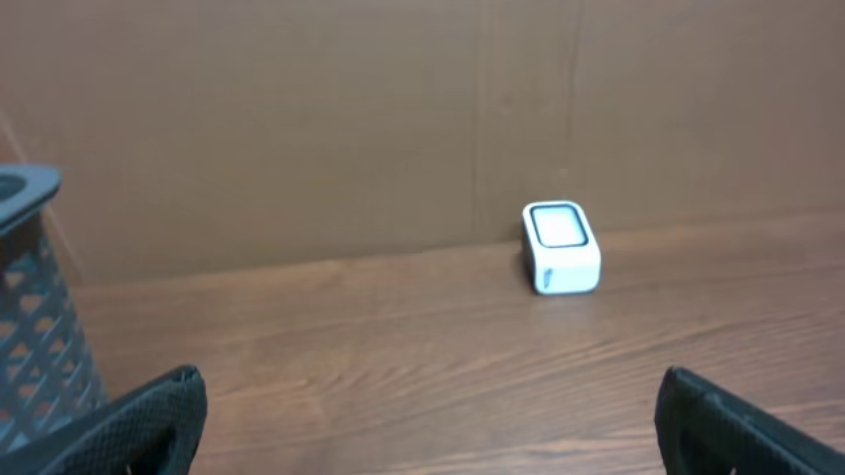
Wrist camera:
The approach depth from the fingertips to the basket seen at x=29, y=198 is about 19.0 centimeters.
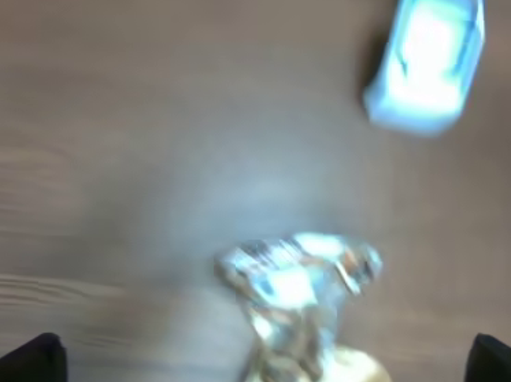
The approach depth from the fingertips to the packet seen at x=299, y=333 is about 26.3 centimeters.
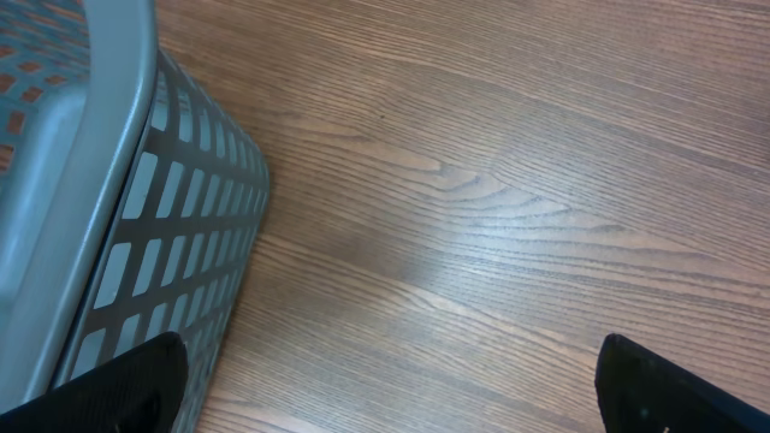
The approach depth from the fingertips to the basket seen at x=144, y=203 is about 7.9 centimeters.
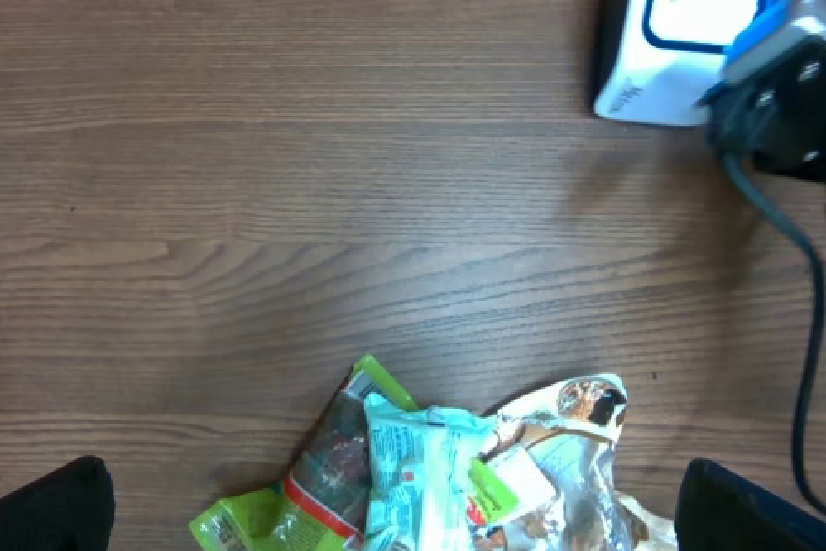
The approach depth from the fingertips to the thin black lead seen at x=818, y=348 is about 26.3 centimeters.
